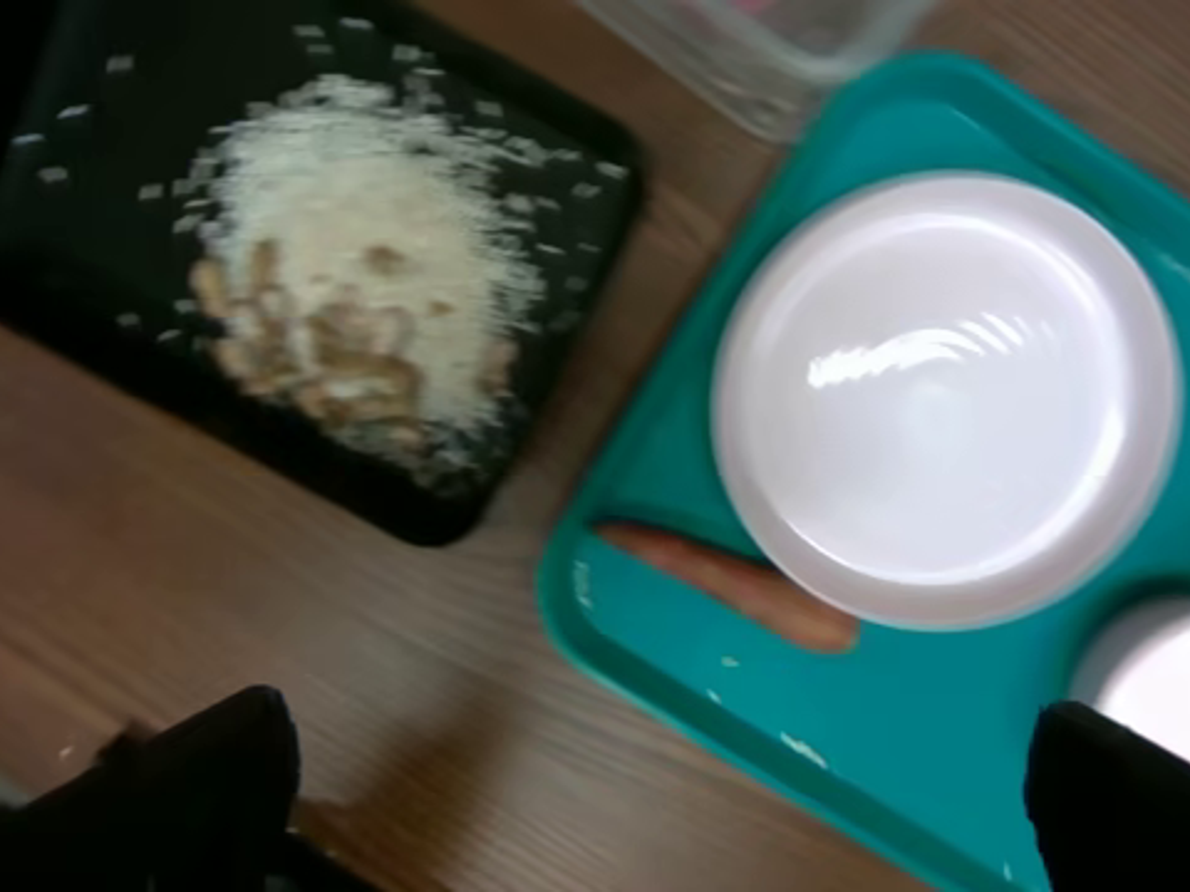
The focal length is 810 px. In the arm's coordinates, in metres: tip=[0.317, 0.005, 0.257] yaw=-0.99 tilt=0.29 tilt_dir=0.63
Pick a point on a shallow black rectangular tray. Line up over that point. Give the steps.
Shallow black rectangular tray: pixel (63, 256)
Where the gripper would land: (671, 427)
Gap right in the picture ≈ -0.270 m
Gap up in the picture ≈ 0.072 m
Picture right, in the arm's axes = (cos(yaw), sin(yaw)) = (cos(-0.99), sin(-0.99)) = (0.549, -0.836)
Picture up, in the arm's axes = (-sin(yaw), cos(yaw)) = (0.836, 0.549)
Move = gap right × picture right + gap up × picture up = -0.270 × (0.549, -0.836) + 0.072 × (0.836, 0.549) = (-0.088, 0.265) m
New position = tip + move = (0.317, 0.005) + (-0.088, 0.265) = (0.229, 0.270) m
Distance to move = √((-0.088)² + 0.265²) = 0.279 m
Already lined up (within 0.02 m)? 0.279 ≥ 0.02, so no
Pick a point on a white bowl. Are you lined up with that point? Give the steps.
White bowl: pixel (945, 412)
Where the gripper would land: (671, 427)
Gap right in the picture ≈ 0.117 m
Gap up in the picture ≈ 0.009 m
Picture right, in the arm's axes = (cos(yaw), sin(yaw)) = (cos(-0.99), sin(-0.99)) = (0.549, -0.836)
Picture up, in the arm's axes = (-sin(yaw), cos(yaw)) = (0.836, 0.549)
Move = gap right × picture right + gap up × picture up = 0.117 × (0.549, -0.836) + 0.009 × (0.836, 0.549) = (0.072, -0.093) m
New position = tip + move = (0.317, 0.005) + (0.072, -0.093) = (0.389, -0.088) m
Distance to move = √(0.072² + (-0.093)²) = 0.118 m
Lined up (within 0.02 m)? 0.118 ≥ 0.02, so no
